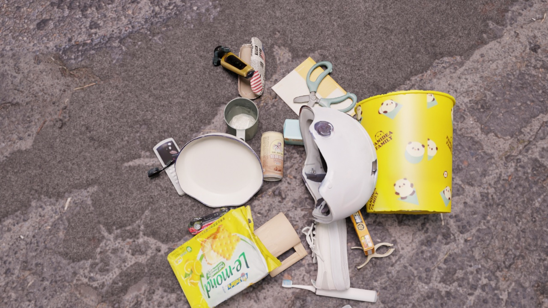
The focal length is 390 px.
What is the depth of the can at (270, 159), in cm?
98.7
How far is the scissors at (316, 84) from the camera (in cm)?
105.2
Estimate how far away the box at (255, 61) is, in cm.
103.9
